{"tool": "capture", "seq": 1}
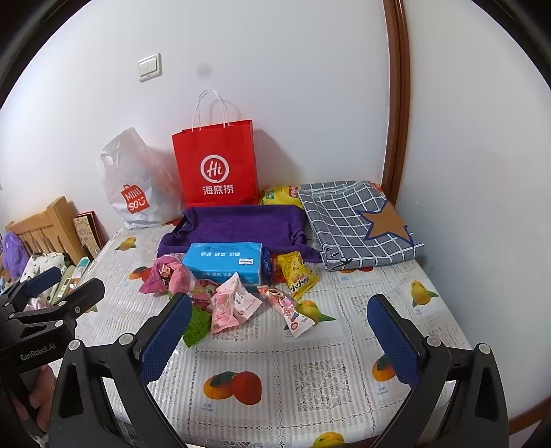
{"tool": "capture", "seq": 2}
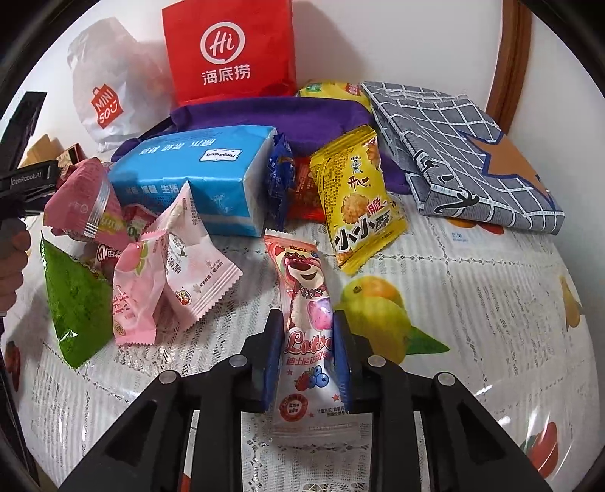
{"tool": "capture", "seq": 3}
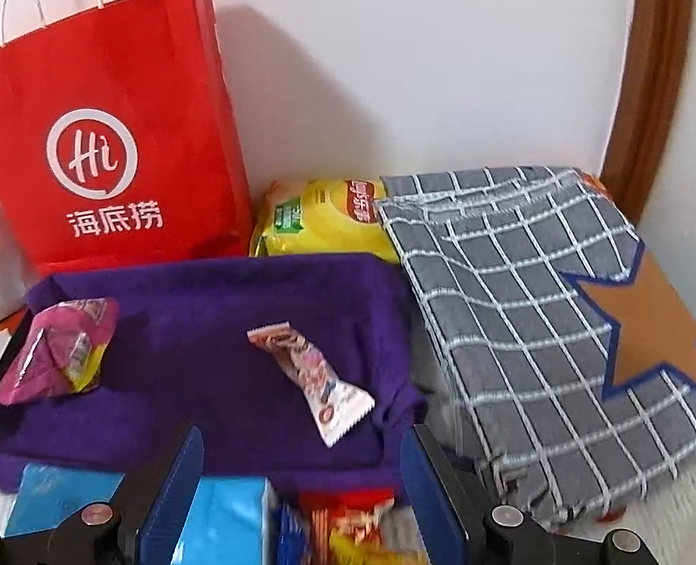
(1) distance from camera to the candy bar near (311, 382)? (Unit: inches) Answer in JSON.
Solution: {"result_in": 11.0}
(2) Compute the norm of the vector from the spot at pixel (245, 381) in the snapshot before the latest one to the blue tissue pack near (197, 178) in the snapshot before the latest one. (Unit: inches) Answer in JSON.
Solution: {"result_in": 4.6}
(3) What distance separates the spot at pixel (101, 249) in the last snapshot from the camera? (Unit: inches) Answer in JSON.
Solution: {"result_in": 13.8}
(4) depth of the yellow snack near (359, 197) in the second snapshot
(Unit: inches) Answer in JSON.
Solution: {"result_in": 5.1}
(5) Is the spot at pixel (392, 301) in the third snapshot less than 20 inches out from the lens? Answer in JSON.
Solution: {"result": true}
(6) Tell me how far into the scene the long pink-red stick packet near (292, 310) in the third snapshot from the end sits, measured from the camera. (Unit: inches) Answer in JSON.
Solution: {"result_in": 13.2}
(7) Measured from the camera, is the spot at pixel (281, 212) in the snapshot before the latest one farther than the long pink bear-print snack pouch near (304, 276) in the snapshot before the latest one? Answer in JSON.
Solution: {"result": true}
